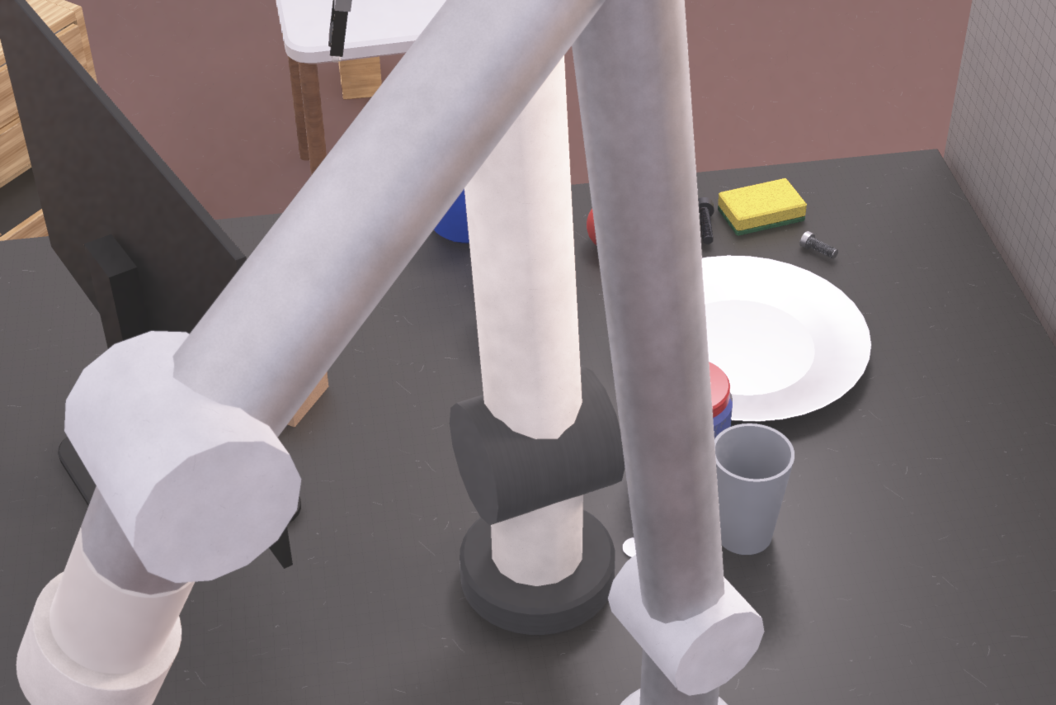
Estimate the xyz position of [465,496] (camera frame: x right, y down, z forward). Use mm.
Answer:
(-59, 136, 1596)

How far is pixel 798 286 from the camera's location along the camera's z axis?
1805 mm

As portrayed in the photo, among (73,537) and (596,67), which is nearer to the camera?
(596,67)

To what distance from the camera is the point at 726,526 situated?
1.520 meters

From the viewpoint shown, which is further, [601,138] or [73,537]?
[73,537]

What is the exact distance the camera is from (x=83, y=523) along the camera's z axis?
0.809 m

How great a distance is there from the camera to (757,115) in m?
3.207

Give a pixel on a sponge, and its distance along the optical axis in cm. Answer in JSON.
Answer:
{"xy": [761, 206], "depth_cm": 189.6}

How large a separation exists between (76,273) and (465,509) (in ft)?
1.460

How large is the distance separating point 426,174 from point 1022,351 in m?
1.119

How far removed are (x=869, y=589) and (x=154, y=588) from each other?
0.857 metres

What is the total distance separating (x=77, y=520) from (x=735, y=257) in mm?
741

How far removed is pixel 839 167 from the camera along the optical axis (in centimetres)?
199.5

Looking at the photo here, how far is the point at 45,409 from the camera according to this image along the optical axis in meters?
1.692

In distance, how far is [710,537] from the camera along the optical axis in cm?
115.8

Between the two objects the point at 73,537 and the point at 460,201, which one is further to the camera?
the point at 460,201

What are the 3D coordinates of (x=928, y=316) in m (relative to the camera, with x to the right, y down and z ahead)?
(0.423, -0.038, 1.787)

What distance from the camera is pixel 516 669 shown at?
144.1 cm
